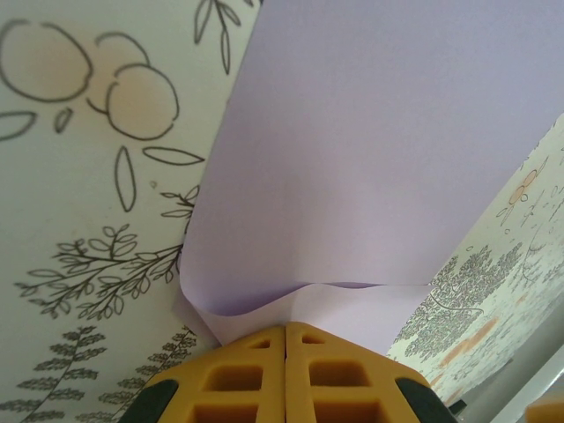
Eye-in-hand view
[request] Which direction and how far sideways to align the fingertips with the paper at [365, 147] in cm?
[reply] Right by 1.6 centimeters
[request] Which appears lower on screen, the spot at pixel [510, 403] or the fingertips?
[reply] The spot at pixel [510, 403]
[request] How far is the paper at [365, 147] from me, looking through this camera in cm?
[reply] 7.2 centimeters
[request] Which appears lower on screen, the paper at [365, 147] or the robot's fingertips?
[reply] The robot's fingertips
